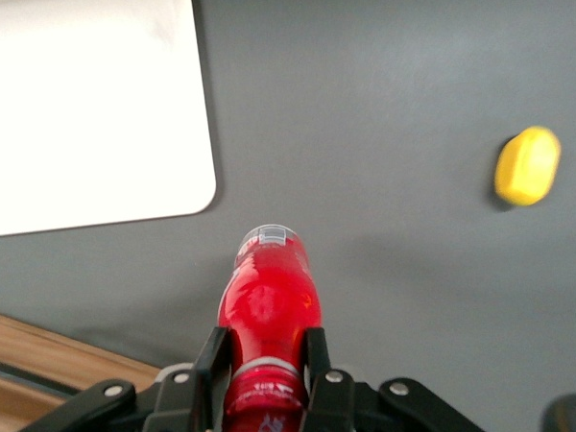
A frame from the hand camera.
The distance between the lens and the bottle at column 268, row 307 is 15 cm.
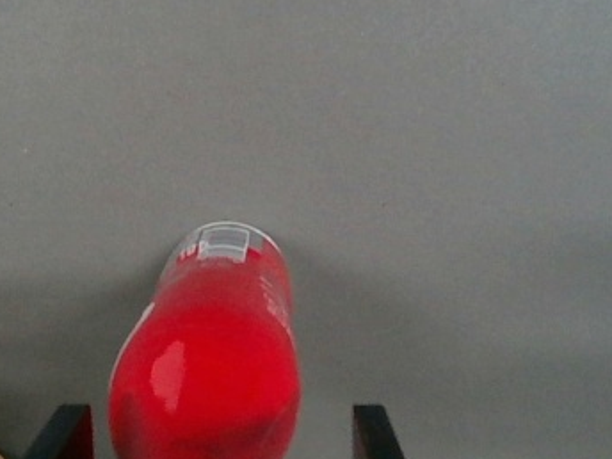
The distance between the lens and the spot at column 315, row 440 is 31 cm.
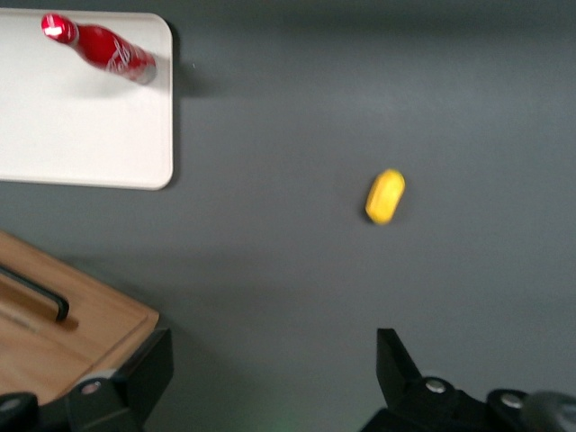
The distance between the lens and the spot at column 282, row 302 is 60 cm.
